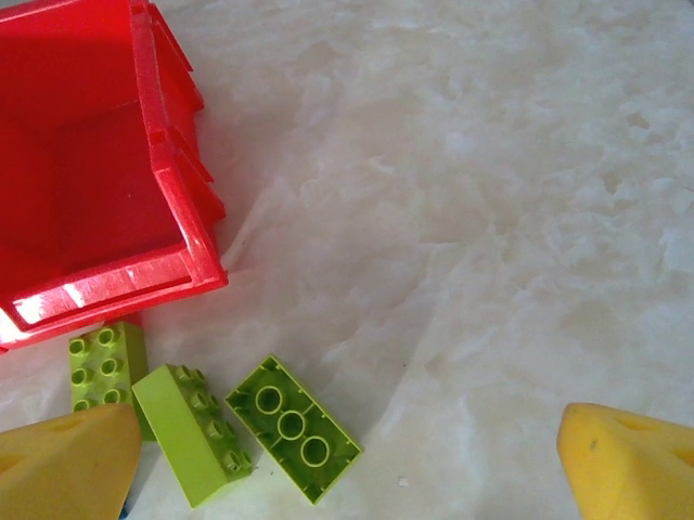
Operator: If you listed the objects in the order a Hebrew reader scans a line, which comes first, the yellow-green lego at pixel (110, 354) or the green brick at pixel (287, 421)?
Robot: the green brick
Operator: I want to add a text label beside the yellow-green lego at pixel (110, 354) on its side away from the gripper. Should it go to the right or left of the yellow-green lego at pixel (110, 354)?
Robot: left
